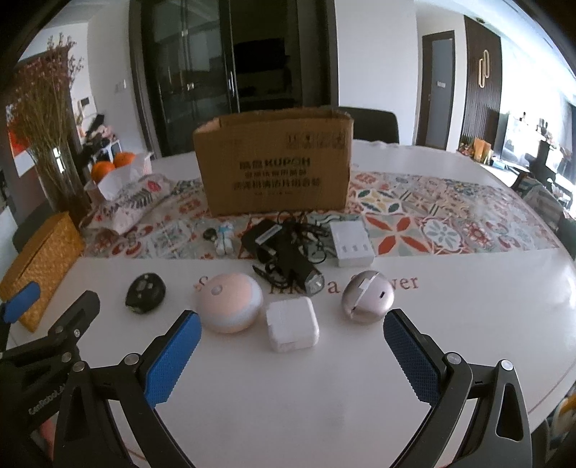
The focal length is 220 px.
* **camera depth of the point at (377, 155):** 587 millimetres
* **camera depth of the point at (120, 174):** 344 millimetres
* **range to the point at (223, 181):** 324 millimetres
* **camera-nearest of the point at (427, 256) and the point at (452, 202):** the point at (427, 256)
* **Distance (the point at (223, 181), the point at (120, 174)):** 257 millimetres
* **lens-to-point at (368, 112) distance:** 792 millimetres
